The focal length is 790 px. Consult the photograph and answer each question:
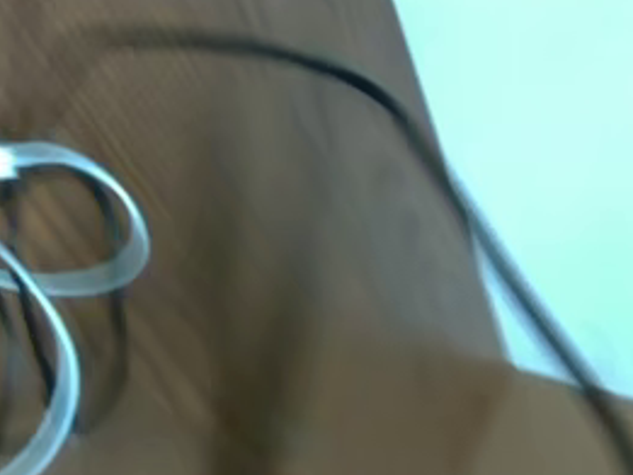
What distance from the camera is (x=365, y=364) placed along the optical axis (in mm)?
711

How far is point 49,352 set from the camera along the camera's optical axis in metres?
0.387

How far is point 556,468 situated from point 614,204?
0.430m

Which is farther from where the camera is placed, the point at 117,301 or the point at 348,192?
the point at 348,192

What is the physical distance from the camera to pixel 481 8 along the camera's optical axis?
0.593m

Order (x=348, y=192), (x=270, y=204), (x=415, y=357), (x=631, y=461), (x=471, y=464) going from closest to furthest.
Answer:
(x=270, y=204) < (x=348, y=192) < (x=415, y=357) < (x=631, y=461) < (x=471, y=464)

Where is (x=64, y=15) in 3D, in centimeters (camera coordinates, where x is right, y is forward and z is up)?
(-11.6, 35.7, 10.2)

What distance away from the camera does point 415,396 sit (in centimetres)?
83.2

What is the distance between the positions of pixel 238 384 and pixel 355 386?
0.188 meters

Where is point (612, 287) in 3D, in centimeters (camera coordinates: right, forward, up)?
(29.5, 83.6, -5.2)

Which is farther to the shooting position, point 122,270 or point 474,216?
point 474,216

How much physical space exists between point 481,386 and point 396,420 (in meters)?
0.251

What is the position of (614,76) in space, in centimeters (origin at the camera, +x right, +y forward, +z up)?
(20.9, 59.7, 11.3)

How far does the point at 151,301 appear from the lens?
447 mm

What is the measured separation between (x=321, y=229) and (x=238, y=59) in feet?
0.549

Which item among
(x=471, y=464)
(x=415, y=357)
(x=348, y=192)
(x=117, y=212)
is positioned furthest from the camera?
(x=471, y=464)

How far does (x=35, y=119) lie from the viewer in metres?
0.354

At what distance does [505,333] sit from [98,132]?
756 millimetres

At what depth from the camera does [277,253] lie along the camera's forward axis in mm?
553

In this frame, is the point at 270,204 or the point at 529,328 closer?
the point at 270,204

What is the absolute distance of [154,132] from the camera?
423 mm

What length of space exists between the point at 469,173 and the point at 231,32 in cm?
36.8

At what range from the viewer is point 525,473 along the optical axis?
1.021 m
